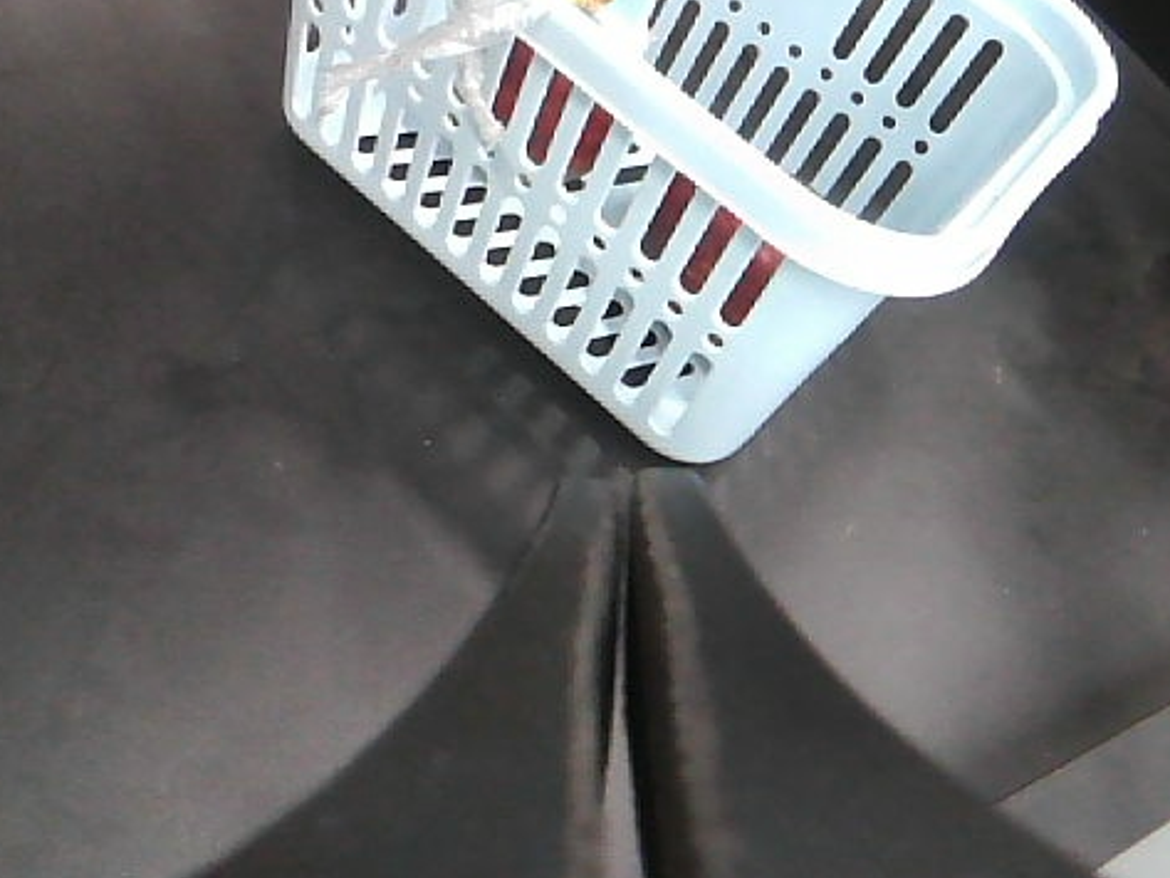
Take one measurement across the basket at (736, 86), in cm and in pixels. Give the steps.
Physical size ≈ 28.8 cm
Edges: (285, 86), (1114, 86)
Size in the image = 1114 − 285 = 829 px
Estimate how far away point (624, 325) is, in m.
0.406
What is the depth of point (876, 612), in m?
0.437
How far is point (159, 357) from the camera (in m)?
0.403
